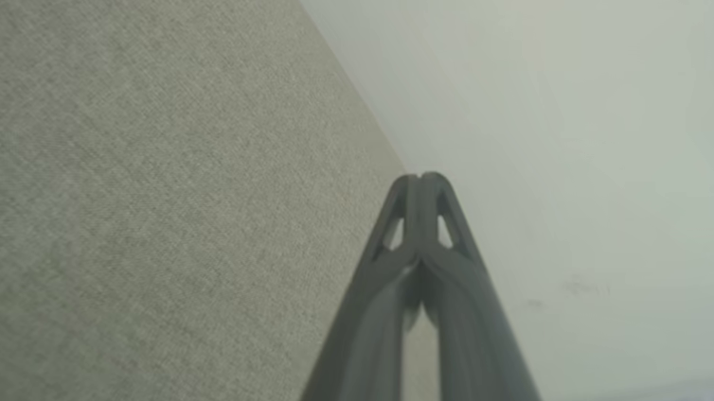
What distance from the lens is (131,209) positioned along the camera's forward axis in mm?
192

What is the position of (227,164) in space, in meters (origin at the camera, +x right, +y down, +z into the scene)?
(-0.062, -0.018, 0.240)

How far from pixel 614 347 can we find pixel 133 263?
1.010m

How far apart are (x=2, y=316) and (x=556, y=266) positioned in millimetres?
808

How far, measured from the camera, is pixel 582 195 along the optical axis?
0.704m

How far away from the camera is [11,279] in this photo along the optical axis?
0.155 meters

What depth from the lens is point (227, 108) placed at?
0.831ft

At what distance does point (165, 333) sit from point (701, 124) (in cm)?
71.1

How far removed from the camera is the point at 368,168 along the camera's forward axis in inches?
14.88

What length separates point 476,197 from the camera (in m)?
0.737

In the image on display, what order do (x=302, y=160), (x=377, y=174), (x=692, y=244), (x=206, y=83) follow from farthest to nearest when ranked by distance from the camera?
1. (x=692, y=244)
2. (x=377, y=174)
3. (x=302, y=160)
4. (x=206, y=83)

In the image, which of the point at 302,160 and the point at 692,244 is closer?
the point at 302,160

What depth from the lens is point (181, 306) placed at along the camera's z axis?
0.650ft

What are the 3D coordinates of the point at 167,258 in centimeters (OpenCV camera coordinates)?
(-7.3, 2.2, 19.9)

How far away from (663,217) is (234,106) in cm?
73.0

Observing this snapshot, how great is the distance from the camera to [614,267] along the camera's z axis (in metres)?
0.791

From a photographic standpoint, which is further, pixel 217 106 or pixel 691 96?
pixel 691 96

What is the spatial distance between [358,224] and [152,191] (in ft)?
0.517

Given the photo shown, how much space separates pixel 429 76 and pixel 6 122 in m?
0.526

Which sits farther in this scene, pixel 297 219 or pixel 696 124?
pixel 696 124

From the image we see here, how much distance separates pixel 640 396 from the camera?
1.028 meters

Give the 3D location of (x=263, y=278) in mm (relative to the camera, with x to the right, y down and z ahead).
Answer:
(-43, 37, 238)

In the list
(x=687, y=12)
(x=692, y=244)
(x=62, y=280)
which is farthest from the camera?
(x=692, y=244)
